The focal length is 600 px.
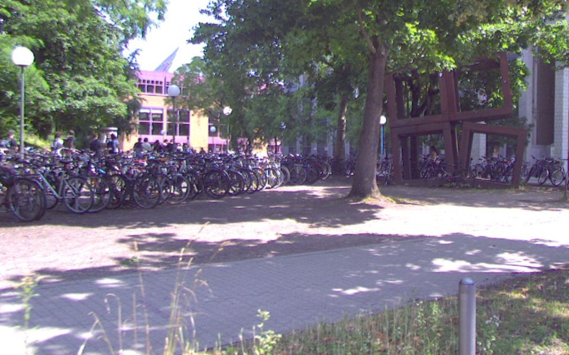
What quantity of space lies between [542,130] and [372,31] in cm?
3695

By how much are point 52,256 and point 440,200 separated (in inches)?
411

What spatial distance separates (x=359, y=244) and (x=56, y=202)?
252 inches

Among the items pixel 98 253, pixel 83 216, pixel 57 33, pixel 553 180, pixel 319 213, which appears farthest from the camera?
pixel 57 33

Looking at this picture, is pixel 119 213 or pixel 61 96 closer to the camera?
pixel 119 213

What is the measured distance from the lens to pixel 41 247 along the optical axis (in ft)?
25.4

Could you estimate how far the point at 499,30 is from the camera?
14105 mm

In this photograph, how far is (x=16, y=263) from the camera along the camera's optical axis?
682 cm

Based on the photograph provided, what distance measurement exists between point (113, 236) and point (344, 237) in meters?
3.38

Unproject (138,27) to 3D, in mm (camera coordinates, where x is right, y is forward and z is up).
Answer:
(-6380, 26630, 6385)

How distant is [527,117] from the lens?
127 feet

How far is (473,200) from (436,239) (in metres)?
7.17

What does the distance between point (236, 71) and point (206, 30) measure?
2415 millimetres

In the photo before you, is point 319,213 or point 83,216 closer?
point 83,216

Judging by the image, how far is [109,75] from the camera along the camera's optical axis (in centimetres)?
4190

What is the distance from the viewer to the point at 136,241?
8.23 meters

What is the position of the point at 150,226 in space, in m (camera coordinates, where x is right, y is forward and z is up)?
(-2.07, 9.54, -0.74)

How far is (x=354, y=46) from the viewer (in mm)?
14612

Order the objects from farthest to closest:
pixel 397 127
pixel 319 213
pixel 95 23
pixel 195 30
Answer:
1. pixel 95 23
2. pixel 195 30
3. pixel 397 127
4. pixel 319 213

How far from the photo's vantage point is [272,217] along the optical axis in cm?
1113

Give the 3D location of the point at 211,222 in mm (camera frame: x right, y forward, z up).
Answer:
(-1210, 10196, -724)

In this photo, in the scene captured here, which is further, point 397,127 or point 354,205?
point 397,127

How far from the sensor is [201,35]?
30242 mm
